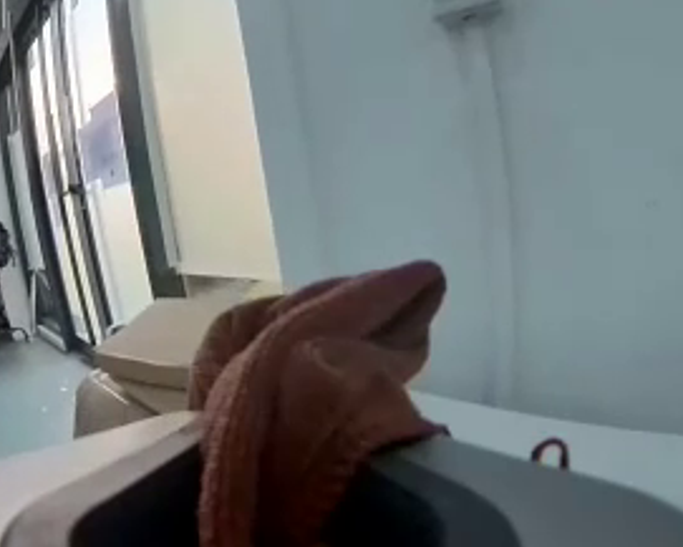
Operator: Which is closest to the camera between pixel (44, 139) and pixel (3, 94)?
Robot: pixel (44, 139)
Operator: From the camera, how far is pixel (442, 452)?
Robot: approximately 0.086 m
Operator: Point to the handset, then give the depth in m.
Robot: not in the image
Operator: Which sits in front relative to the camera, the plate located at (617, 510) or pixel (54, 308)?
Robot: plate not found
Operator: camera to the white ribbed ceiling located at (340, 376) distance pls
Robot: not in the image
